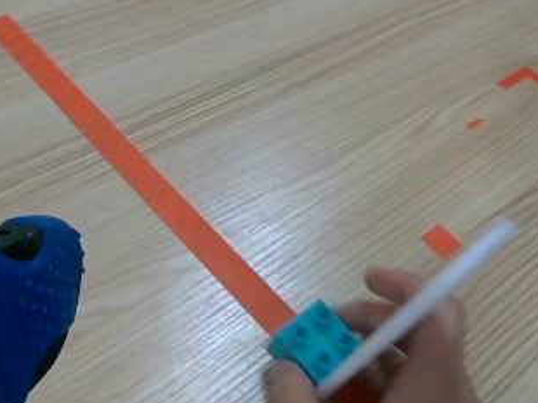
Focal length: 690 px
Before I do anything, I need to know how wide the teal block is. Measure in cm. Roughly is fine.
roughly 3 cm
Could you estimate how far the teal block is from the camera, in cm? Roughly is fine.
roughly 32 cm
